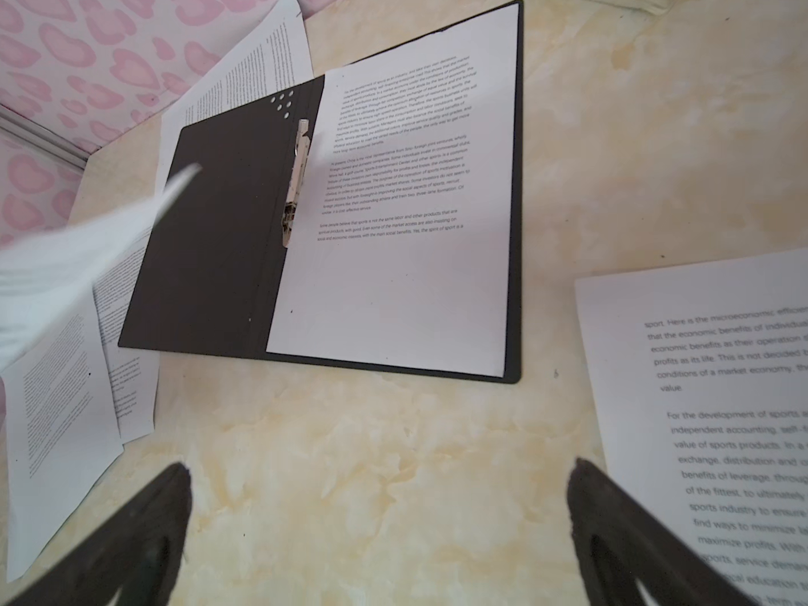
Prompt: To make more packing room between the gripper and the folder, which direction should the folder be pushed, as seen from the camera, right or left?
Response: left

Prompt: For 'the gripper does not have the metal clip on its ___ side' to be accurate in the camera view, which word goes in the blank, left or right?
Response: right

